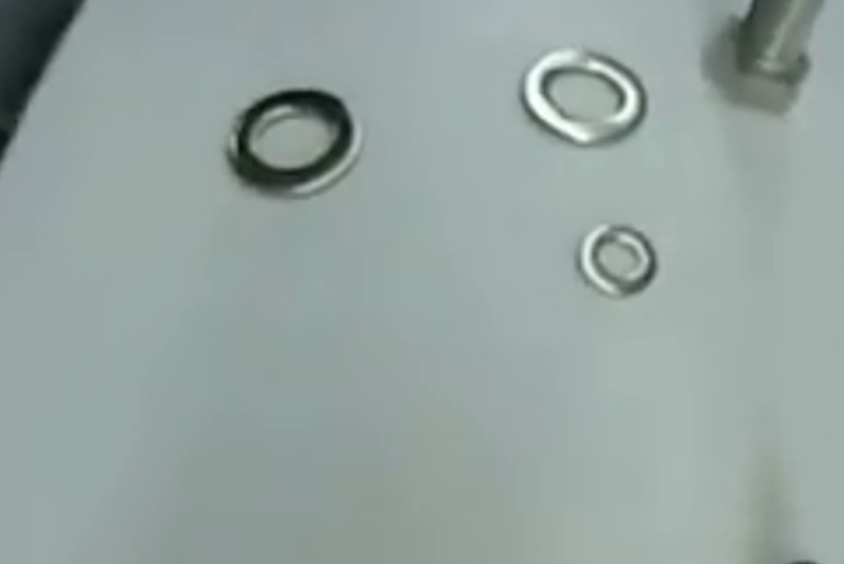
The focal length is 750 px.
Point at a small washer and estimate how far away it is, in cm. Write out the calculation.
Position in the image: (565, 61)
Endpoints: (529, 70), (639, 125)
Size in pixels = sqrt((639 - 529)^2 + (125 - 70)^2) = 123 px
True size: about 3.6 cm
Distance from the camera = focal length * true size / size in pixels = 750 * 3.6 / 123 = 22.0 cm
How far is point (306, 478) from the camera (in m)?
0.15
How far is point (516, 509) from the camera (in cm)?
14.8
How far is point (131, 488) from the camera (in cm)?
14.8
